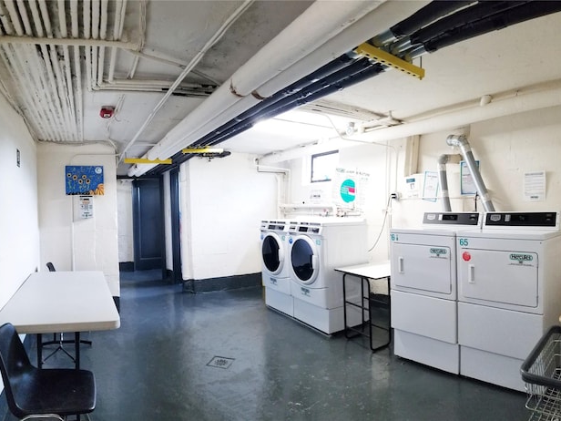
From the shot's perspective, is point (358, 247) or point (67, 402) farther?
point (358, 247)

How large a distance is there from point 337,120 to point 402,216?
1.45 meters

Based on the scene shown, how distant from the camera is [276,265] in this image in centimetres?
461

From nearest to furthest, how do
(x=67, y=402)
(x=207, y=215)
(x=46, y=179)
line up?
(x=67, y=402) → (x=46, y=179) → (x=207, y=215)

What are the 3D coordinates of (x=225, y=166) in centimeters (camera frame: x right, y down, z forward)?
(-97, -78, 601)

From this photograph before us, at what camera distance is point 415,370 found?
298 centimetres

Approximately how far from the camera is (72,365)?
3.21 metres

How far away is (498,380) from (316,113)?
2.81 metres

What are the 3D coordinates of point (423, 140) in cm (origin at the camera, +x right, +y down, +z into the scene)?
(172, -83, 403)

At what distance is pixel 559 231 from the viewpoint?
2684 mm

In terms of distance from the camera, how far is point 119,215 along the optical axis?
26.4 ft

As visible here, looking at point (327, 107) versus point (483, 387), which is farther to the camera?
point (327, 107)

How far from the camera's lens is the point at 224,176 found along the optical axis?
6.00 meters

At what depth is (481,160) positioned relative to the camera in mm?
3484

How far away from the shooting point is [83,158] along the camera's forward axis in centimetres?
469

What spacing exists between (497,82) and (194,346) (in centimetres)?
373

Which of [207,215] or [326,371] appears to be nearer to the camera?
[326,371]

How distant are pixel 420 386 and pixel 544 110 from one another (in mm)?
2676

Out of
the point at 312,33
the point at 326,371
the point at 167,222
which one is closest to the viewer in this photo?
the point at 312,33

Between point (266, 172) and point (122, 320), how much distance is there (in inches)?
132

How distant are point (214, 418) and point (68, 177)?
3765 millimetres

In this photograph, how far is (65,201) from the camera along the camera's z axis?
4.59 meters

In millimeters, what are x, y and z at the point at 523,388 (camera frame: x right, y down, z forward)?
(1798, 1319, 2487)
